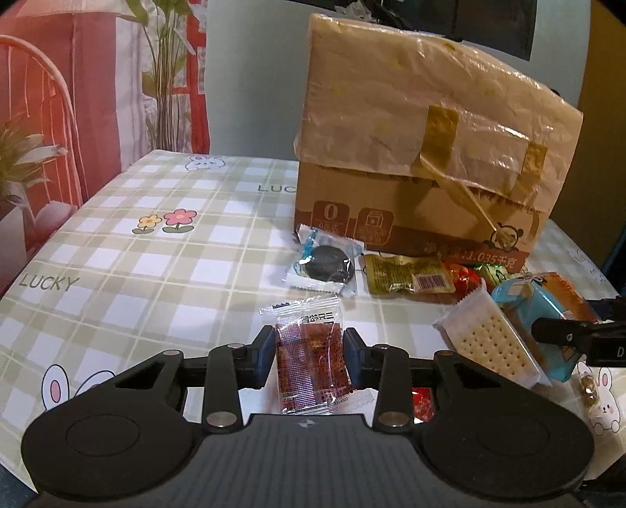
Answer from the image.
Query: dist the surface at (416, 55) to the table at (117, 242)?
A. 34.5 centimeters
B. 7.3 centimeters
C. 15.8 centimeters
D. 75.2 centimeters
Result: A
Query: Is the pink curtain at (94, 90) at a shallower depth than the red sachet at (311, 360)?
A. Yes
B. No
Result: B
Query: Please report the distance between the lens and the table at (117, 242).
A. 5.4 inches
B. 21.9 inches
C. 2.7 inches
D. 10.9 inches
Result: D
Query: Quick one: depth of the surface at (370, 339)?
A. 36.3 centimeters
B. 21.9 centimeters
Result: B
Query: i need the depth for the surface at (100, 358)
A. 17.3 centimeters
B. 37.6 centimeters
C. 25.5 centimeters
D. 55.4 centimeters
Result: A
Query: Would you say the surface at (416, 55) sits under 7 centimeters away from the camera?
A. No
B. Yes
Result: A
